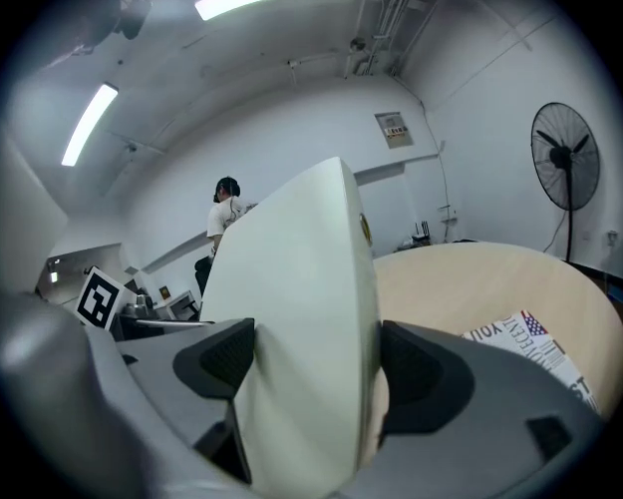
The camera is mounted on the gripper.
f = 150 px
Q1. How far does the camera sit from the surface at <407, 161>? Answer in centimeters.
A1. Approximately 163.3 cm.

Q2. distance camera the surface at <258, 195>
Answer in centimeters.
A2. Approximately 173.3 cm.

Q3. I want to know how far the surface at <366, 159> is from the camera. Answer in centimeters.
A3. Approximately 162.5 cm.

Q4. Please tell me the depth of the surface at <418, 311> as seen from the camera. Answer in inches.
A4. Approximately 12.4 in.

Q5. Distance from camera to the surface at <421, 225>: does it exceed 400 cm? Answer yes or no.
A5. No.

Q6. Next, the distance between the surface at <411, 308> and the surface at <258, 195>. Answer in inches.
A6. Approximately 73.2 in.

